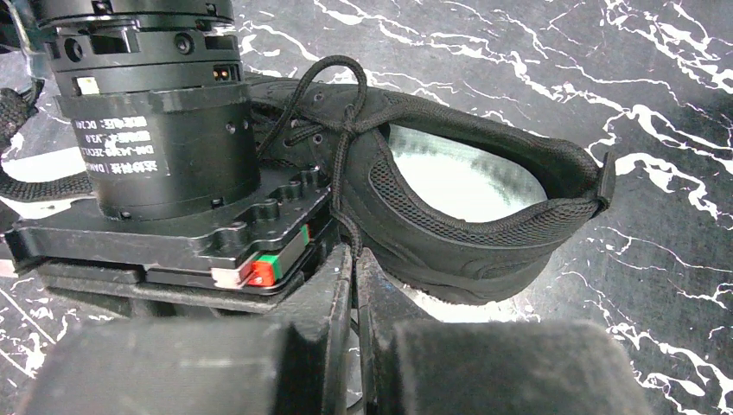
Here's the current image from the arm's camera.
Estimate depth: the surface at [512, 134]. (in centimeters) Just the number. 16.5
The surface at [713, 93] vs the surface at [410, 98], which is nearer the lens? surface at [410, 98]
Not the pixel distance, the real one: how far is the surface at [713, 93] from the surface at [512, 134]? (in centimeters) Just the number. 24.9
Guess how far the surface at [545, 230] is from the lens. (in centimeters) Just the number. 14.7
From where this photo was taken, how far away is the surface at [635, 300]? (in centimeters) Just the number. 24.4
The surface at [70, 195] — depth? (in centimeters) Just the number. 16.8
The surface at [19, 175] — depth? (in centimeters) Just the number. 23.9
